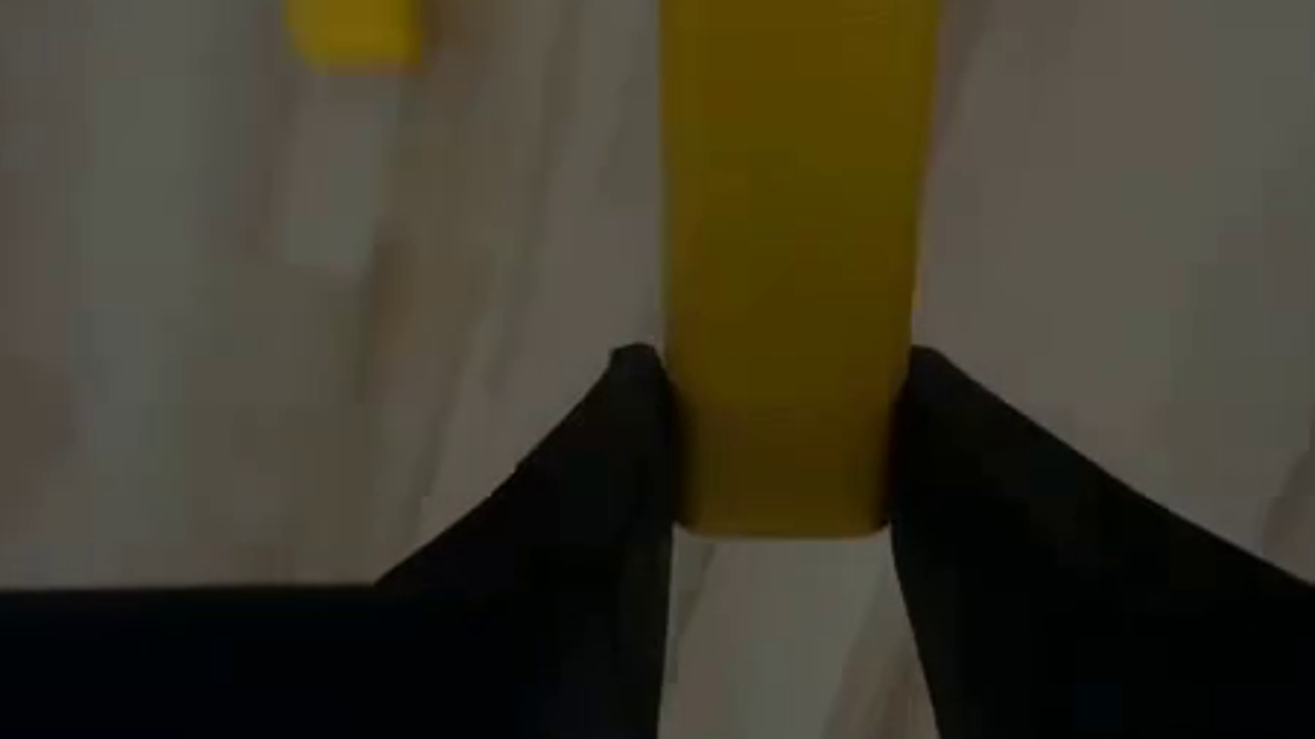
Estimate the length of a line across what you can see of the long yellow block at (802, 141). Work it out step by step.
Physical size: about 2.3 cm
Opposite edges: (664, 141), (924, 141)
Apparent size = 924 - 664 = 260 px
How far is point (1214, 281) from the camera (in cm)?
21.9
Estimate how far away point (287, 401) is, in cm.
22.0
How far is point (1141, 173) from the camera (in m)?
0.213
